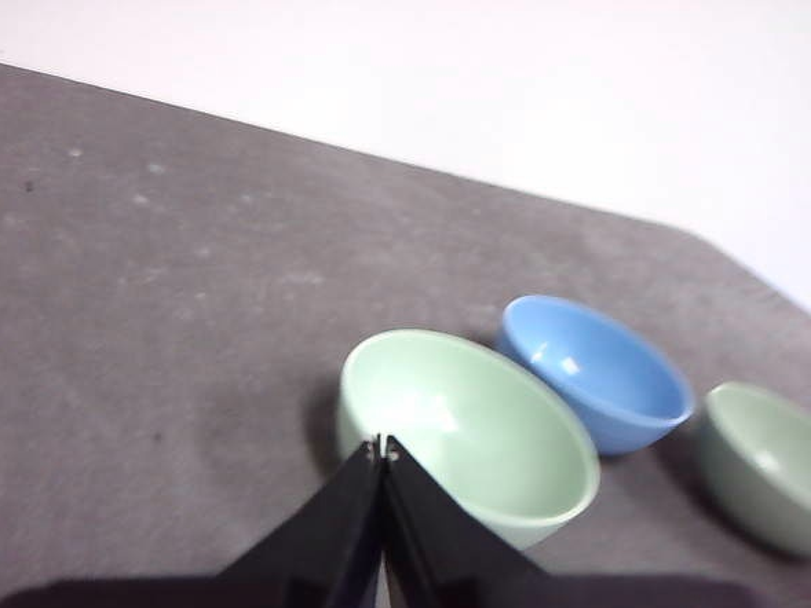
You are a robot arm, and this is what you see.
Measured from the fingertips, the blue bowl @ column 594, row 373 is 39 centimeters away.
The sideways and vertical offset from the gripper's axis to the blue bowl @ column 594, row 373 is 17 centimeters right and 13 centimeters down.
